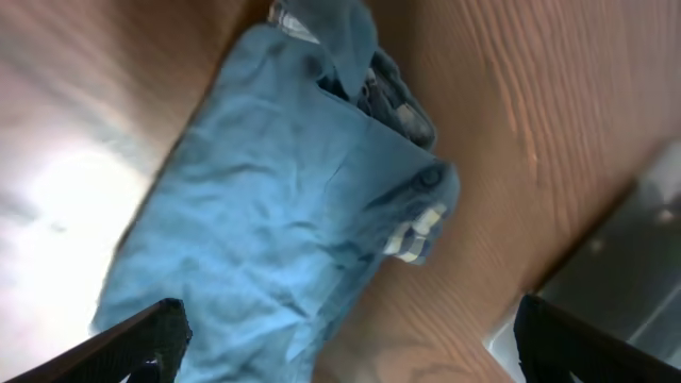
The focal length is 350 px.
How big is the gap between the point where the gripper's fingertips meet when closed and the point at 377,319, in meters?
0.216

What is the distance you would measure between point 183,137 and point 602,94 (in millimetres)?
360

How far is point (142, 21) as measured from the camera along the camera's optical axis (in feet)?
0.485

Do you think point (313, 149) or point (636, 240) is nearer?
point (313, 149)

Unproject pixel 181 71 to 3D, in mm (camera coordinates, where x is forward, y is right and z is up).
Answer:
(162, -76, 57)

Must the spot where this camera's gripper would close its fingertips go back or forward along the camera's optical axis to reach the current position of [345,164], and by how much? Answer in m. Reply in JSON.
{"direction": "forward", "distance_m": 0.086}

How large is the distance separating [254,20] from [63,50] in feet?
0.265

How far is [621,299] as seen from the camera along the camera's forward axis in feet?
1.118

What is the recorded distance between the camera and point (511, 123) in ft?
0.912

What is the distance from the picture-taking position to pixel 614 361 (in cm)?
6.2

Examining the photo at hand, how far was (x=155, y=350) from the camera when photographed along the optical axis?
81 mm

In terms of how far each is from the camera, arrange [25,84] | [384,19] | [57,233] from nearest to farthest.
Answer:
[25,84] → [57,233] → [384,19]

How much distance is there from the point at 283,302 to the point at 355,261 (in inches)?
1.94

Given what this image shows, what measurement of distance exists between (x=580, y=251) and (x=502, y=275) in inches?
4.76

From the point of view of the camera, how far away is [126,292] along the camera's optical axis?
0.572ft

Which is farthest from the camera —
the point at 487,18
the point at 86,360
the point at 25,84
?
the point at 487,18

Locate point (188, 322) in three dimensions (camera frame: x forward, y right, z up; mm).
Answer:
(184, -83, -70)

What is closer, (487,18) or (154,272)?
(154,272)

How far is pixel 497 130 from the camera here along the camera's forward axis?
273mm

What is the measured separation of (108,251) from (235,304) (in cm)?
7.1

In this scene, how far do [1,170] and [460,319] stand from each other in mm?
367

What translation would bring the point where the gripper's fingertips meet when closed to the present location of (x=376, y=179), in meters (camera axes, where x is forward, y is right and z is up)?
(0.090, 0.019, 0.041)

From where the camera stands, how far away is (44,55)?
0.454ft

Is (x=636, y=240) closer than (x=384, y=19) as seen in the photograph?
No

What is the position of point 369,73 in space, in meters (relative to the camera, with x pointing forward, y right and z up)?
(0.179, 0.014, 0.061)

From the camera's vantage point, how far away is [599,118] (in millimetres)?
332

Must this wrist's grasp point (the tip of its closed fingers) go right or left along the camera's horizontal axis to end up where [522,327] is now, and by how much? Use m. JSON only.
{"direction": "right", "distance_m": 0.050}
